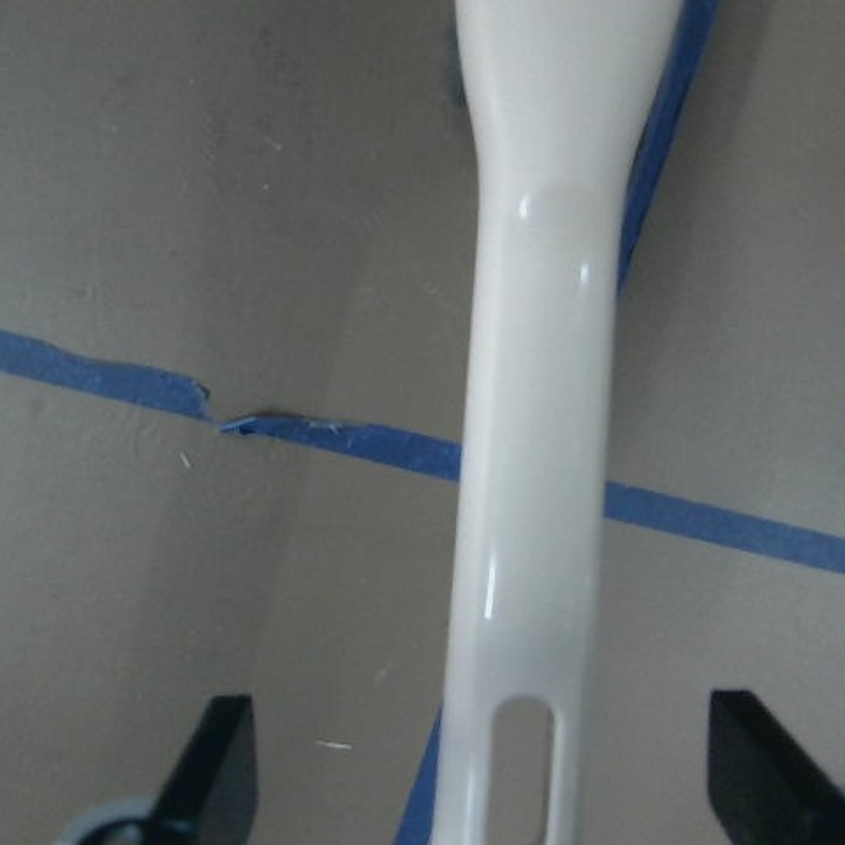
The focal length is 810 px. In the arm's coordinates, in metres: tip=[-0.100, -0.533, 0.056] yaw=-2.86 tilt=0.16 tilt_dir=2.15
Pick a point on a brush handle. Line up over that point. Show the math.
Brush handle: pixel (560, 71)
Spot straight below the gripper: (479, 723)
Offset right in the image ≈ 0.011 m
Offset up in the image ≈ 0.119 m
Image right, in the arm's axes = (cos(yaw), sin(yaw)) = (cos(-2.86), sin(-2.86)) = (-0.961, -0.278)
Image up, in the arm's axes = (-sin(yaw), cos(yaw)) = (0.278, -0.961)
Move = offset right · image right + offset up · image up = 0.011 · (-0.961, -0.278) + 0.119 · (0.278, -0.961) = (0.023, -0.117) m
New position = tip + move = (-0.100, -0.533) + (0.023, -0.117) = (-0.077, -0.650) m
Length of the move = √(0.023² + (-0.117)²) = 0.119 m
Already lined up (within 0.02 m)? 0.119 ≥ 0.02, so no
